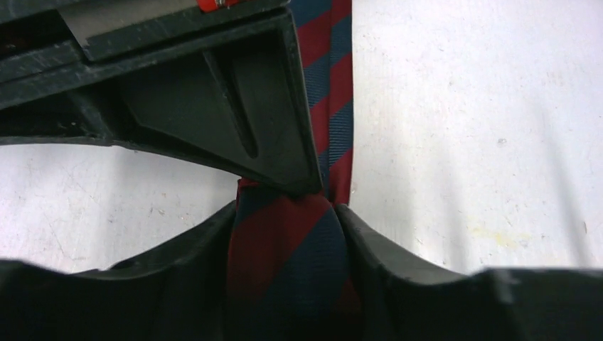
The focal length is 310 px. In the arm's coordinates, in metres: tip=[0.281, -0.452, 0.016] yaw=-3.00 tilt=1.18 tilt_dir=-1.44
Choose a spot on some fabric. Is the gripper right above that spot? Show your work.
Fabric: pixel (294, 302)
Going straight down, the gripper lands at: (289, 209)
Error right in the image: about 0.003 m
Error up in the image: about -0.038 m
Image right, in the arm's axes = (cos(yaw), sin(yaw)) = (cos(-3.00), sin(-3.00)) = (-0.990, -0.141)
Image up, in the arm's axes = (-sin(yaw), cos(yaw)) = (0.141, -0.990)
Move = error right * image right + error up * image up = 0.003 * (-0.990, -0.141) + (-0.038) * (0.141, -0.990) = (-0.008, 0.037) m
Target = tip + move = (0.281, -0.452) + (-0.008, 0.037) = (0.273, -0.415) m
Length of the move = sqrt((-0.008)^2 + 0.037^2) = 0.038 m
Lined up (within 0.02 m)? 0.038 >= 0.02, so no
